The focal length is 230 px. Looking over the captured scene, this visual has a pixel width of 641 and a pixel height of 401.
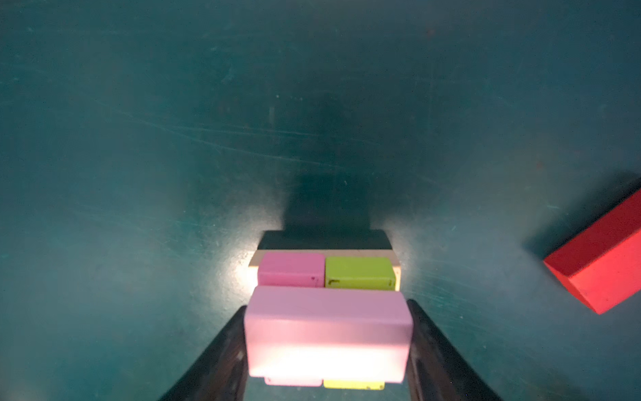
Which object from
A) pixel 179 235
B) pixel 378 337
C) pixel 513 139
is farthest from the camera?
pixel 179 235

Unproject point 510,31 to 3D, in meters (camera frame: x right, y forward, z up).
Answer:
(0.079, 0.091, 0.066)

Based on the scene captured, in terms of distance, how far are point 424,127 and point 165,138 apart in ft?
0.41

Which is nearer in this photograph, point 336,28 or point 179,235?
point 336,28

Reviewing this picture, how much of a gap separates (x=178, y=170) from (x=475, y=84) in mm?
145

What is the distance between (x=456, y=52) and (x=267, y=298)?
121 mm

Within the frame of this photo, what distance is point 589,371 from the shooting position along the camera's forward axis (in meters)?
0.15

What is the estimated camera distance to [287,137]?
10.8 centimetres

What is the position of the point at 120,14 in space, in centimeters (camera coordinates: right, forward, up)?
(-8.6, 9.3, 7.4)

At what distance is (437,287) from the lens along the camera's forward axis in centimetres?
13.3

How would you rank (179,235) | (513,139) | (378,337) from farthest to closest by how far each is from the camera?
(179,235) > (513,139) > (378,337)

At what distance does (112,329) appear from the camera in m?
0.15

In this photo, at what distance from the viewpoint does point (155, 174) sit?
0.380 feet

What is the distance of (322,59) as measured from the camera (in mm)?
96

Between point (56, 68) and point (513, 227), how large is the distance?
23.2cm

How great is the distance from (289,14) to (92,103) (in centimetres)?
10.0

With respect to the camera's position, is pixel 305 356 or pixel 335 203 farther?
pixel 335 203

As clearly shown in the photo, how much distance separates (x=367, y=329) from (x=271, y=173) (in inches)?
2.95

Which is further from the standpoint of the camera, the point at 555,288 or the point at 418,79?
the point at 555,288

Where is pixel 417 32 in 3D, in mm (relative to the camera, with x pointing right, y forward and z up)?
(41, 92, 66)

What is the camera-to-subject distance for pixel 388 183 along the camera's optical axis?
11.4 cm

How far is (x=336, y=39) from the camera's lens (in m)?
0.09

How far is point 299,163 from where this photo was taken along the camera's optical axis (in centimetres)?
11.2
